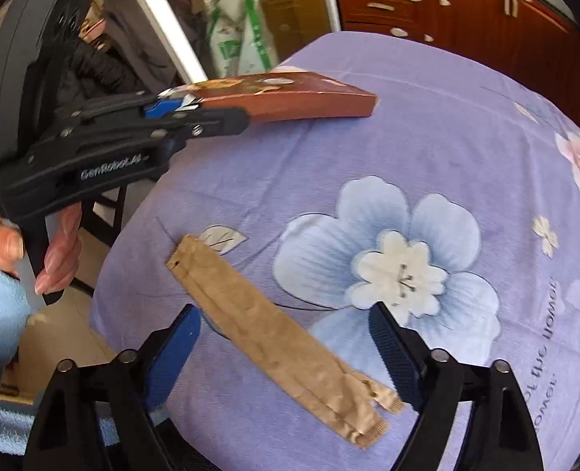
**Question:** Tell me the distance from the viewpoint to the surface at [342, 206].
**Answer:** 18 cm

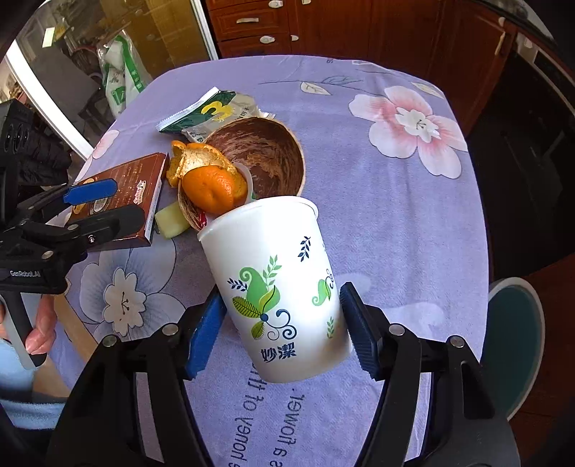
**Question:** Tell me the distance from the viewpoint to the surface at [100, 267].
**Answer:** 18 cm

